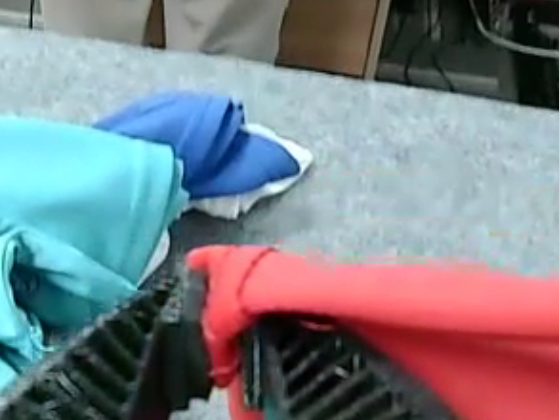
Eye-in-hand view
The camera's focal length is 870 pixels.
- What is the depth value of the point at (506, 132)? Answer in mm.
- approx. 568 mm
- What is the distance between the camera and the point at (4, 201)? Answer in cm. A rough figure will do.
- approx. 40 cm
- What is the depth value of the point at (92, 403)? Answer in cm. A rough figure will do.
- approx. 10 cm
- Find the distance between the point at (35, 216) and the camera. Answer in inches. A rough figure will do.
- approx. 16 in
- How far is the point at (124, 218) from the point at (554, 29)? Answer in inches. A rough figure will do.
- approx. 49 in
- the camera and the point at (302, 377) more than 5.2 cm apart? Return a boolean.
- true
